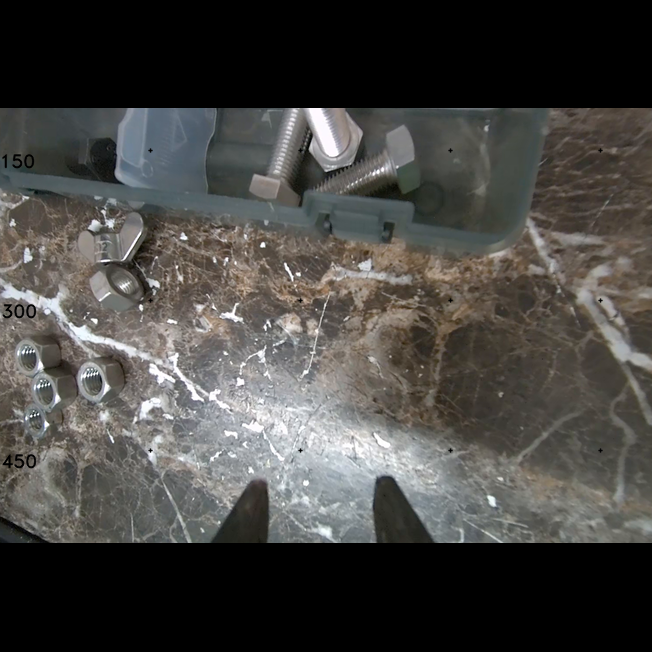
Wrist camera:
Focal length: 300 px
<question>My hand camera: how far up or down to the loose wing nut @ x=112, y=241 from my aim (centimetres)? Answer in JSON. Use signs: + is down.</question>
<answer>{"down_cm": -5.1}</answer>
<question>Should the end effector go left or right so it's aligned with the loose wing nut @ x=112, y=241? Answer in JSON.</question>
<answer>{"result": "left"}</answer>
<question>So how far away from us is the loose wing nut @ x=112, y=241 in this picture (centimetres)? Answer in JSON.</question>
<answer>{"result_cm": 17.3}</answer>
